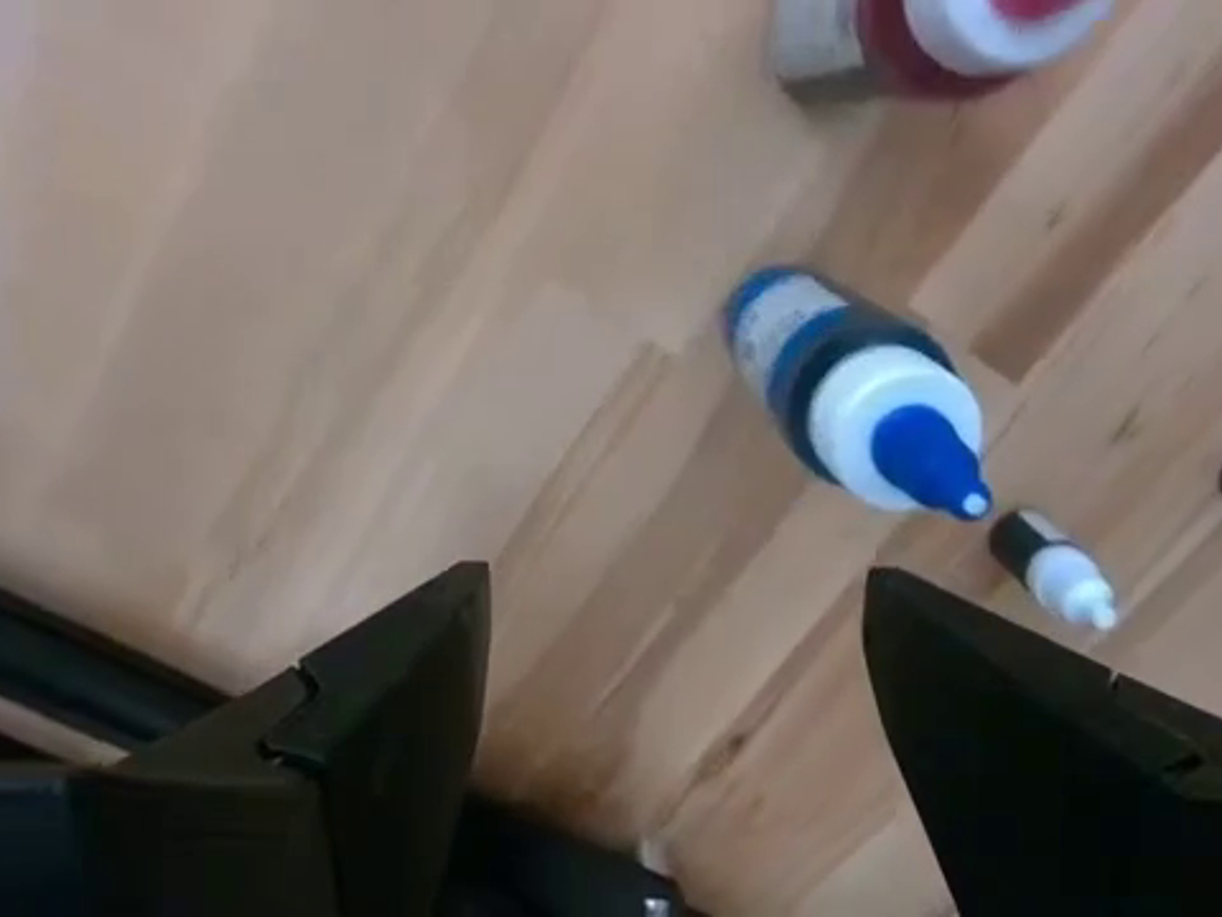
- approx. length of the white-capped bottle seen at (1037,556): 4.6 cm
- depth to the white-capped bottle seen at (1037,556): 23.5 cm
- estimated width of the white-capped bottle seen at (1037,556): 1.9 cm
